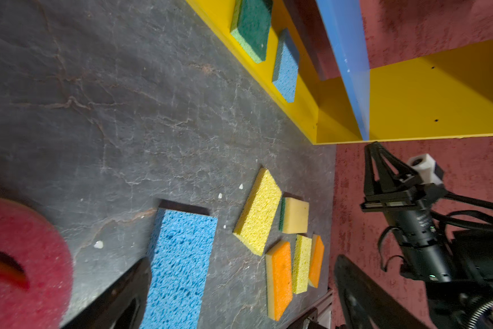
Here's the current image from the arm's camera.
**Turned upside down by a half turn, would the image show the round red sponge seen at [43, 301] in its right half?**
Yes

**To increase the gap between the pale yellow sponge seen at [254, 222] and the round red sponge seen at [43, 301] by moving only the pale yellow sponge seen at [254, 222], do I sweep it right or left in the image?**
Right

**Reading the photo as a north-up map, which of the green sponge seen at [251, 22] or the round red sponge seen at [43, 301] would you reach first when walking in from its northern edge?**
The green sponge

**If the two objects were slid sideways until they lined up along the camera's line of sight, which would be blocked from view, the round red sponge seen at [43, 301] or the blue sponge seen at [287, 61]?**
The blue sponge

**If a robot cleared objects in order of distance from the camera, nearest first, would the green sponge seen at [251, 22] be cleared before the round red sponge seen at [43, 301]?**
No

